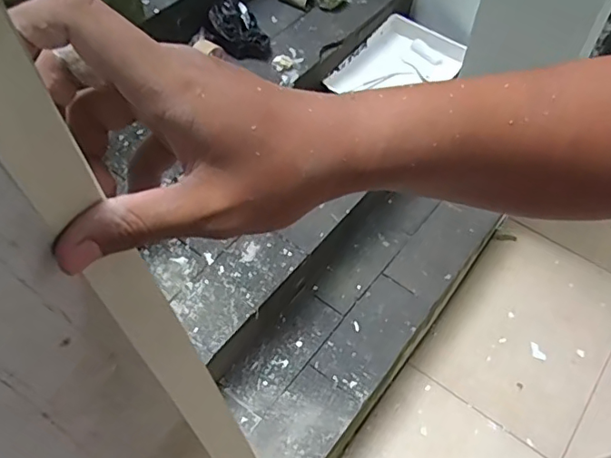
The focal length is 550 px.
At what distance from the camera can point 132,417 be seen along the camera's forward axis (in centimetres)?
34.9

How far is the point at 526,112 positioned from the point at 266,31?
1227mm

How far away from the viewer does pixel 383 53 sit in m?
1.54

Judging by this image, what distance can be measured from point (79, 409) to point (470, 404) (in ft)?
4.06

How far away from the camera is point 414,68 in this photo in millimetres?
1510

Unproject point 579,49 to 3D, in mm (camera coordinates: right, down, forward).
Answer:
(686, -450, 1333)

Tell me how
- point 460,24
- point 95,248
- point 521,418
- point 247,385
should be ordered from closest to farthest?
point 95,248
point 247,385
point 521,418
point 460,24

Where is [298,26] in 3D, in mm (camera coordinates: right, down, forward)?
(-19, -540, 1435)

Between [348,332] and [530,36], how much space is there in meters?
0.86

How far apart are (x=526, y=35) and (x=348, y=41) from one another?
451 millimetres

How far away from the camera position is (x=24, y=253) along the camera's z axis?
0.677 feet

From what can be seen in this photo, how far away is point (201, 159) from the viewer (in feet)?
0.72

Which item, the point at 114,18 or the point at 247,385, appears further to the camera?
the point at 247,385

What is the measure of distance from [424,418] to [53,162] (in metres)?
1.29

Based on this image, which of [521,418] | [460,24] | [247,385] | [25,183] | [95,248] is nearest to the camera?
[25,183]

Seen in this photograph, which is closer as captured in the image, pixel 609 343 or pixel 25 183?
pixel 25 183

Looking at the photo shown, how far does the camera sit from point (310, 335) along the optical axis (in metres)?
1.28

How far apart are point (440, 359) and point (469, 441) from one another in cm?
20.2

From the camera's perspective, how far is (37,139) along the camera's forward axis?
0.18m

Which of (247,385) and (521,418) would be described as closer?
(247,385)

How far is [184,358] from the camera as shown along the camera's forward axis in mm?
283

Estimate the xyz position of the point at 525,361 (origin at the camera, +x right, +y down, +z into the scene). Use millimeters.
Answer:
(576, 347, 1429)

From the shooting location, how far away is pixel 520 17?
1293mm
